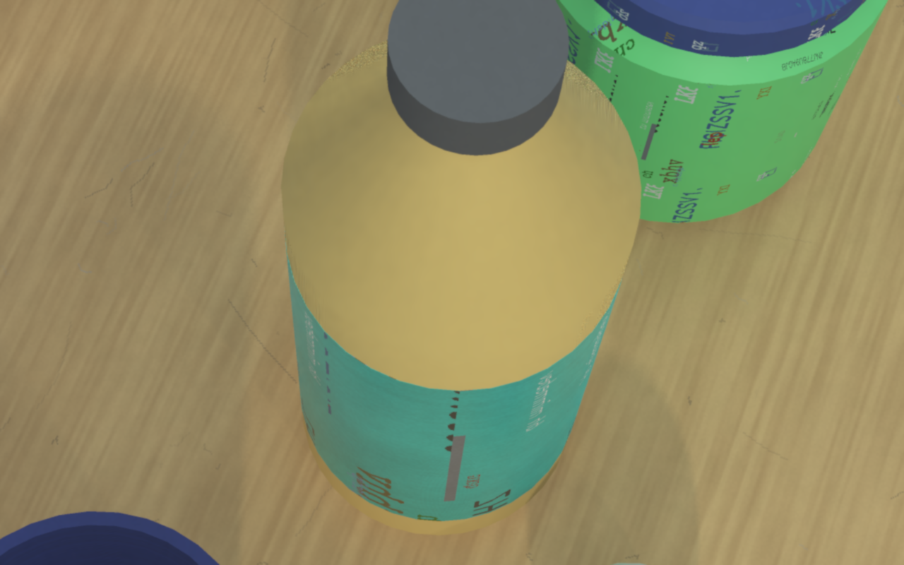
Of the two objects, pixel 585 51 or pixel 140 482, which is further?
pixel 140 482

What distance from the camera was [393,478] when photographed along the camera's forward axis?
47.2cm

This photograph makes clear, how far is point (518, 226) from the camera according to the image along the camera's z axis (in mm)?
366

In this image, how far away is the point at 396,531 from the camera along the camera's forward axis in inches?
20.33

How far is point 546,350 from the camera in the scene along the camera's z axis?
39.3cm

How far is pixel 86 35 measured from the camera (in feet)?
1.84

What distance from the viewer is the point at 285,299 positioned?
0.54 meters

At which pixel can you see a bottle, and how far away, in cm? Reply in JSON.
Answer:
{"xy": [453, 259], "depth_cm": 36.8}

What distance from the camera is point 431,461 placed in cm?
45.2

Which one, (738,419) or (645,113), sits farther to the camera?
(738,419)

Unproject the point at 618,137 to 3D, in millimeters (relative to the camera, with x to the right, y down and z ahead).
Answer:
(32, -28, 393)

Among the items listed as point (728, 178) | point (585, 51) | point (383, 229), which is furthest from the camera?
point (728, 178)

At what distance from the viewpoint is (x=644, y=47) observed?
0.46m

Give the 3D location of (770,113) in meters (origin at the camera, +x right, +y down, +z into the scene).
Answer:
(0.075, -0.040, 0.484)

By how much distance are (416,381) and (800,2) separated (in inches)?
4.96

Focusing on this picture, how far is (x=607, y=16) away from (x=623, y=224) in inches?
3.56

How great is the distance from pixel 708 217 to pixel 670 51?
0.09 metres

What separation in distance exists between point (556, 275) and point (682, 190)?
5.95 inches
